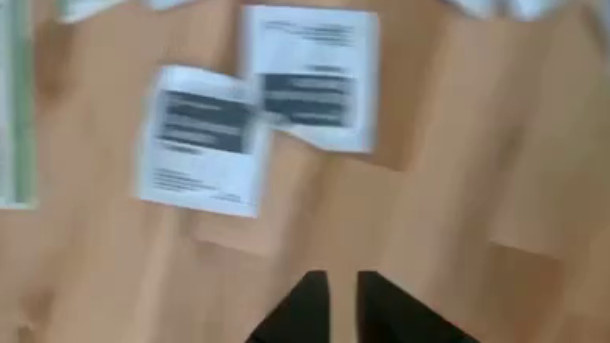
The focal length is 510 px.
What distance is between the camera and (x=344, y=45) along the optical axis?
0.207 meters

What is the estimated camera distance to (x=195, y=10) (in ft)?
0.668

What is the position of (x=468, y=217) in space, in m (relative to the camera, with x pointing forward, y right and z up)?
(0.218, 0.070, -0.020)

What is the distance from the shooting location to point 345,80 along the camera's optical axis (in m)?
0.208

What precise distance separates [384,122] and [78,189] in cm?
12.9

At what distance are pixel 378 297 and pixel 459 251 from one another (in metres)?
0.140

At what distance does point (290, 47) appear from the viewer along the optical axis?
0.206 meters

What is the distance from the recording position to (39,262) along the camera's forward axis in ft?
0.688

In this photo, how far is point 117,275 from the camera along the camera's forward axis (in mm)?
211

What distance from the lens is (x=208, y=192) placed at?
8.27 inches

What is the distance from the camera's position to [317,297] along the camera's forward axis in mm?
89

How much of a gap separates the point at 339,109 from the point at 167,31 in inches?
2.95

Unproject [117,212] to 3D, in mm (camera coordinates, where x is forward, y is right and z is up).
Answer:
(209, -78, -17)

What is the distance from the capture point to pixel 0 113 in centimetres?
20.4

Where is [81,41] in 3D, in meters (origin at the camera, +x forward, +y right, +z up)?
(0.203, -0.089, 0.051)

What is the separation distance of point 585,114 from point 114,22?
19.6 centimetres

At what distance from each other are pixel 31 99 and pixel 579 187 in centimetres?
23.2

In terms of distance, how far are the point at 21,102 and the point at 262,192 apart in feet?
0.341
